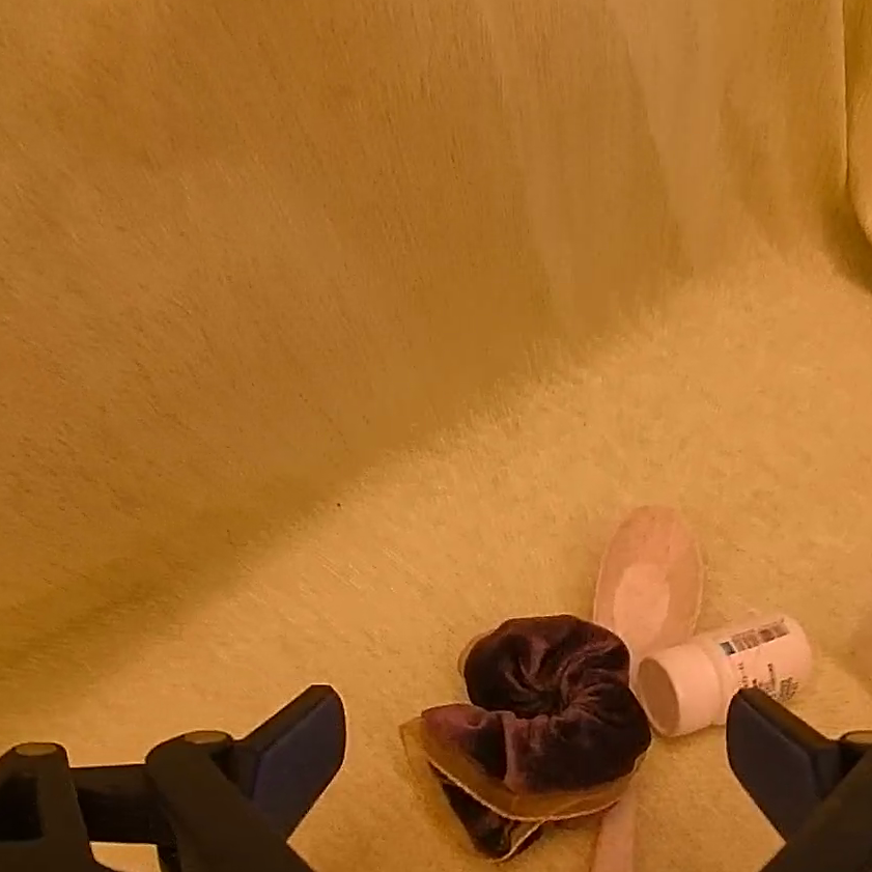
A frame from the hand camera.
In the camera view, does sliding the dark velvet scrunchie away from the white pill bottle @ <688, 682> mean moving it left or right?
(A) left (B) right

A

If the white pill bottle @ <688, 682> is tapped gently on its left side as the camera sees it, so it shifts a bit, are the dark velvet scrunchie and the white pill bottle @ <688, 682> further apart or closer together afterwards?
(A) closer together (B) further apart

B

